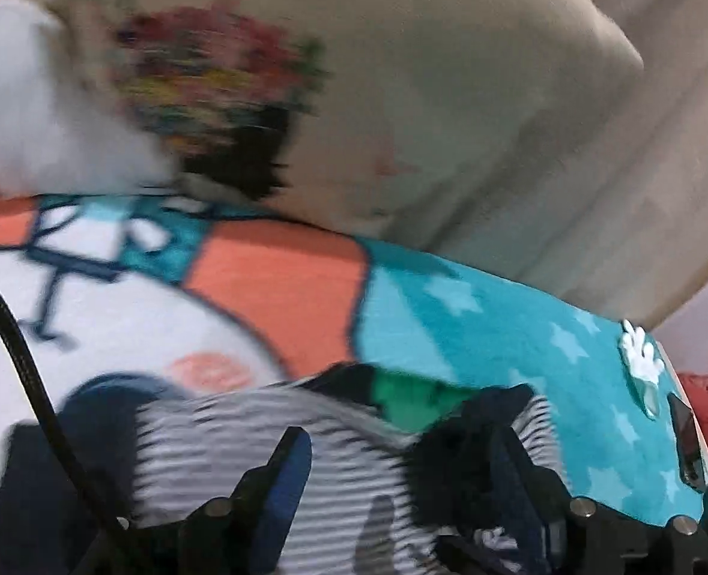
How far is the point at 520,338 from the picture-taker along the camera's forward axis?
330 millimetres

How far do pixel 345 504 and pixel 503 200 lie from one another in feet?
1.01

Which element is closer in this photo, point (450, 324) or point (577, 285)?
point (450, 324)

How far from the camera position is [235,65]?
0.17 m

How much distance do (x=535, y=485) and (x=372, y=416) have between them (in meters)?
0.13

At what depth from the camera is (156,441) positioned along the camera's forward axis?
13.4cm

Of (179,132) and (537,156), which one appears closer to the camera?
(179,132)

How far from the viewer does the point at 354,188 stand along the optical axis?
10.66 inches

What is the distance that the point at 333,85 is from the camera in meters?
0.19

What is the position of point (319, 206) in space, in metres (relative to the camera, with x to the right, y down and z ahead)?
(-0.028, -0.064, 0.288)

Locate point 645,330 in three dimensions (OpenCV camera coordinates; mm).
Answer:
(528, 61, 515)

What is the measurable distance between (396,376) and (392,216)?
0.554 ft

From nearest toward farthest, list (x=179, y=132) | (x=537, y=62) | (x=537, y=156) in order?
(x=537, y=62) < (x=179, y=132) < (x=537, y=156)

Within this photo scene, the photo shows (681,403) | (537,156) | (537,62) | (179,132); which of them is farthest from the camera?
(681,403)

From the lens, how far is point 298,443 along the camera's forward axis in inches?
4.24

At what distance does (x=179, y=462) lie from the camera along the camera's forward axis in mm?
132

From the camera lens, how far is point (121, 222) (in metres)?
0.25

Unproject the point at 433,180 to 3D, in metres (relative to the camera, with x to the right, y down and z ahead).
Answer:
(0.063, -0.088, 0.288)

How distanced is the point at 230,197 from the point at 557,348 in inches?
13.70

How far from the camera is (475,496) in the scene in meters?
0.16

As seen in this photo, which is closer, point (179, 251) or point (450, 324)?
point (179, 251)

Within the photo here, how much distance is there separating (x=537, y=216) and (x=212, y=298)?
0.31 metres
